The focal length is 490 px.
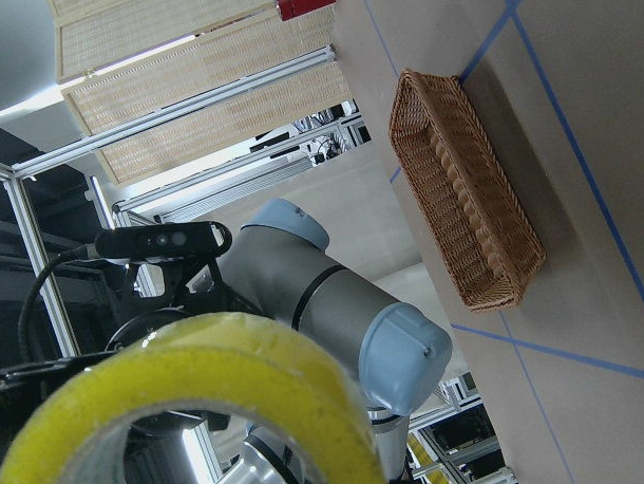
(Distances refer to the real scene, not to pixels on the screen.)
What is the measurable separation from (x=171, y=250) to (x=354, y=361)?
17.0cm

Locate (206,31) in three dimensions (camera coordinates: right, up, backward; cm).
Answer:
(-39.5, 71.9, -165.5)

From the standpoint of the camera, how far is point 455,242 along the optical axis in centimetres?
81.2

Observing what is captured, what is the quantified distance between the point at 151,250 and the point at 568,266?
0.480 meters

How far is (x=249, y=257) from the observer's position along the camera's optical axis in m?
0.444

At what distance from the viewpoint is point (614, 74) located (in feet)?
1.290

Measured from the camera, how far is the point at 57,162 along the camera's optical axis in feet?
4.157

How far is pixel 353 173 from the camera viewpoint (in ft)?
6.076

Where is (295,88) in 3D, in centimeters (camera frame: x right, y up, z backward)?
(-9.8, 55.9, -176.9)

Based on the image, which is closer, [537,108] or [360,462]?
[360,462]

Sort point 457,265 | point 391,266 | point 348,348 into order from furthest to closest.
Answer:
point 391,266, point 457,265, point 348,348

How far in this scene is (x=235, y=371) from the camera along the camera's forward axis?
0.099m

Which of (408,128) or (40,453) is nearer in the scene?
(40,453)

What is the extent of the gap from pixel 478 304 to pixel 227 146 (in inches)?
52.91

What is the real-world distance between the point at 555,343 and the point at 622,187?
12.77 inches

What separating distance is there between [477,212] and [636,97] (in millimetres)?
241

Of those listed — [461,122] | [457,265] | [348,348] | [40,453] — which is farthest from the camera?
[457,265]

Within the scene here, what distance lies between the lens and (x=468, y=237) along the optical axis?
808mm

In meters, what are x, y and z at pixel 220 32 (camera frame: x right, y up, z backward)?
(-0.343, 0.707, -1.635)

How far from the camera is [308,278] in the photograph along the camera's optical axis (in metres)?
0.423

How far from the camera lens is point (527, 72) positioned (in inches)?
20.06

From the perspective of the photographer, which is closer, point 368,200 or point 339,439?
point 339,439

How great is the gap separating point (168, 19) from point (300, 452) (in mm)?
1853
